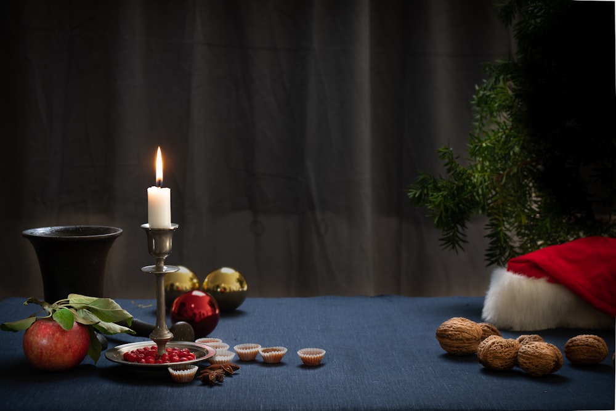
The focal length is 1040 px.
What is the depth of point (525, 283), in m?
1.435
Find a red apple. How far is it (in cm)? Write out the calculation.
Position in the image: (55, 345)
Endpoints: (23, 344), (89, 345)
Apparent size = √((89 - 23)² + (345 - 344)²) = 66 px
Physical size ≈ 7.6 cm
Depth = focal length · physical size / apparent size = 1040 · 7.6 / 66 = 119.8 cm
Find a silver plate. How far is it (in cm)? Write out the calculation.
Position in the image: (125, 348)
Endpoints: (105, 355), (215, 352)
Apparent size = √((215 - 105)² + (355 - 352)²) = 110 px
Physical size ≈ 13.2 cm
Depth = focal length · physical size / apparent size = 1040 · 13.2 / 110 = 124.8 cm
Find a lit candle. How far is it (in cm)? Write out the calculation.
Position in the image: (159, 199)
Endpoints: (158, 147), (159, 228)
Apparent size = √((159 - 158)² + (228 - 147)²) = 81 px
Physical size ≈ 9.0 cm
Depth = focal length · physical size / apparent size = 1040 · 9.0 / 81 = 115.6 cm
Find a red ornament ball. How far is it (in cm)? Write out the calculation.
Position in the image: (196, 312)
Endpoints: (175, 299), (217, 324)
Apparent size = √((217 - 175)² + (324 - 299)²) = 49 px
Physical size ≈ 6.4 cm
Depth = focal length · physical size / apparent size = 1040 · 6.4 / 49 = 135.8 cm
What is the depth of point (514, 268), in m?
1.467
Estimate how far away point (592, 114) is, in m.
1.484
